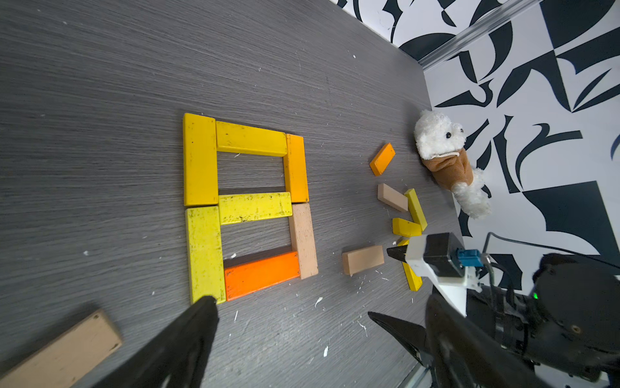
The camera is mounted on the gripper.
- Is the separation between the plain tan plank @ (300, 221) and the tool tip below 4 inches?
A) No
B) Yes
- A
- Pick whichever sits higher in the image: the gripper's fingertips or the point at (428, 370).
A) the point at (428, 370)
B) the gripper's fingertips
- B
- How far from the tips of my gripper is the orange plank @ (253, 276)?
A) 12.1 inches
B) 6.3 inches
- B
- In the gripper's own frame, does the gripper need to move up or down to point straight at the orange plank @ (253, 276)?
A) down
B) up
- A
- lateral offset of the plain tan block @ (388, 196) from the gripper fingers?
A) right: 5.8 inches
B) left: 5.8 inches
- A
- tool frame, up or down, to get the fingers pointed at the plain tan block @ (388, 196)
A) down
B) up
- A
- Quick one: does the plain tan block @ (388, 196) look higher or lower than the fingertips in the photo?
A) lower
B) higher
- B
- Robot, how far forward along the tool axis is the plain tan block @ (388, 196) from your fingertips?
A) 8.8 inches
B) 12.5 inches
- B
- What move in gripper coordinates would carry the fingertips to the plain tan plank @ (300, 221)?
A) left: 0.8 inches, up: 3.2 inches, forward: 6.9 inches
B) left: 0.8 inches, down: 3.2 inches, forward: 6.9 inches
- B
